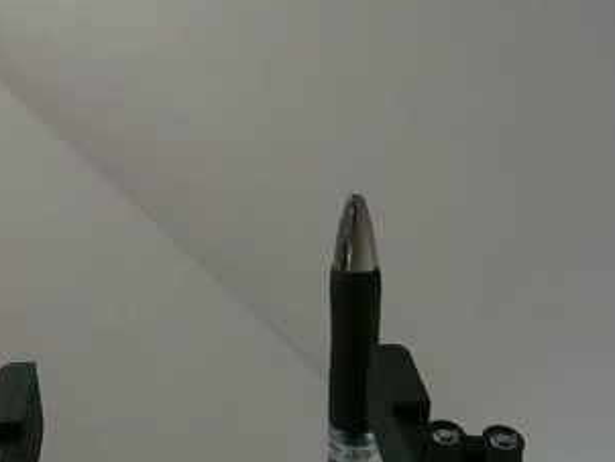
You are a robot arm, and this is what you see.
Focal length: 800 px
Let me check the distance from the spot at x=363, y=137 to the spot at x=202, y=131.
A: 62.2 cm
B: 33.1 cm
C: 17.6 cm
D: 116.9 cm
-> C: 17.6 cm
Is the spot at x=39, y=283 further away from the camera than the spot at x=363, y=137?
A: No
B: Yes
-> B: Yes
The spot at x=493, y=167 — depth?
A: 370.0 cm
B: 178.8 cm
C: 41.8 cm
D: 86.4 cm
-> C: 41.8 cm
